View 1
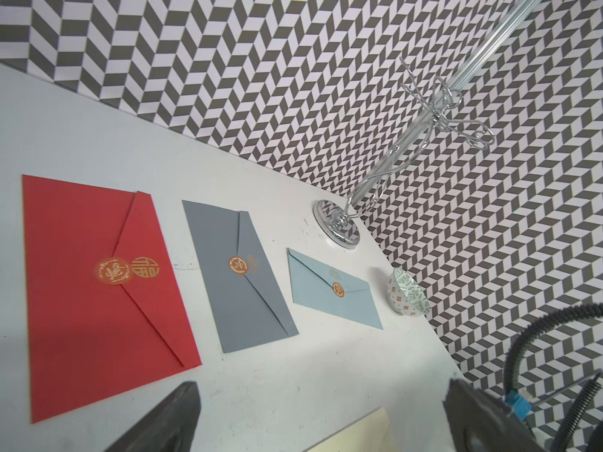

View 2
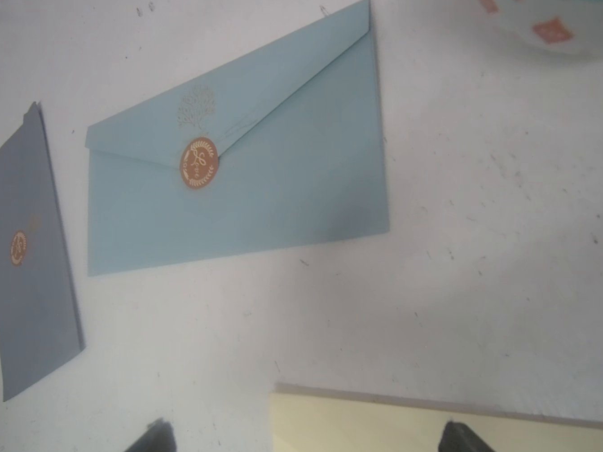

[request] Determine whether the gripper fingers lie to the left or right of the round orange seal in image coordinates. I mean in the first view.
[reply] right
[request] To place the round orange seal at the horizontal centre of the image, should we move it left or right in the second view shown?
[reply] right
